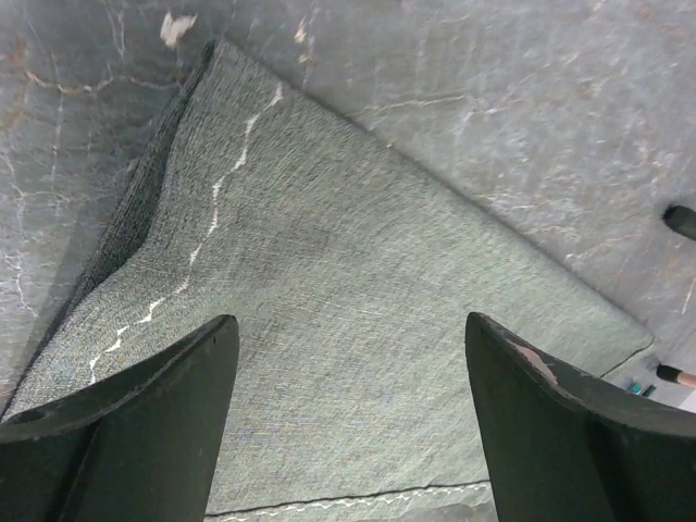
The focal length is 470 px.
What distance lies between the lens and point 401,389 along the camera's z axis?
0.977 feet

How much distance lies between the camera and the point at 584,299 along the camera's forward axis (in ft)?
1.178

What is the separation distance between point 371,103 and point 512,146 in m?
0.087

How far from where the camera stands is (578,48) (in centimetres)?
21.2

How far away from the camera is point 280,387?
0.239 m

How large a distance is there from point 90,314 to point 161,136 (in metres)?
0.070

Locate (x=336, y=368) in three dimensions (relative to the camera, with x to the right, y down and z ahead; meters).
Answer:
(-0.006, 0.058, 0.252)

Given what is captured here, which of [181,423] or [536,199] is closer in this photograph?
[181,423]

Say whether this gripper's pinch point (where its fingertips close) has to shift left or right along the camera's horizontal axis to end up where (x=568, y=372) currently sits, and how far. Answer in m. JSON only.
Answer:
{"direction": "right", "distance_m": 0.044}

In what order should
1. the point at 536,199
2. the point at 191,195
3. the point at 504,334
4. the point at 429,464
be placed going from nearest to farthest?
the point at 504,334, the point at 191,195, the point at 536,199, the point at 429,464

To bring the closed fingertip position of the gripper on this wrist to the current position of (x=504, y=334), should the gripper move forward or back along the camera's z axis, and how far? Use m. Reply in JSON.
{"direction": "back", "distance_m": 0.031}

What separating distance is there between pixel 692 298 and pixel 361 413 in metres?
0.415

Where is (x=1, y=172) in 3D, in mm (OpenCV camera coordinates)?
(-96, -25, 131)

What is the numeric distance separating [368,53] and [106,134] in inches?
3.53

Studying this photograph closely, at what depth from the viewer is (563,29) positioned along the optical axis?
7.94 inches

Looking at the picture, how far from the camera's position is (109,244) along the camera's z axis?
157mm

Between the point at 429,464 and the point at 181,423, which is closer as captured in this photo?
the point at 181,423

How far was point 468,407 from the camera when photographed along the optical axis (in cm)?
36.2

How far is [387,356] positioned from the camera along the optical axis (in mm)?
270

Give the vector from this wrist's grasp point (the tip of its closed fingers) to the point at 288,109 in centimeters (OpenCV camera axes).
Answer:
(-2.1, -7.1, 1.2)

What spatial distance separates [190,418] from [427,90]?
5.76 inches

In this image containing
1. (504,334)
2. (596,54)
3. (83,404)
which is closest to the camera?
(83,404)

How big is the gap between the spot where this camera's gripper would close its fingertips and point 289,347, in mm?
85

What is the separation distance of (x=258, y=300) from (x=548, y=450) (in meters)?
0.140

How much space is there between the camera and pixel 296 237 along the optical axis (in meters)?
0.192

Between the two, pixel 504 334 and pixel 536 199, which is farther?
pixel 536 199

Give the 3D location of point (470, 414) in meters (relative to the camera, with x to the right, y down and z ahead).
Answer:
(0.097, 0.122, 0.371)
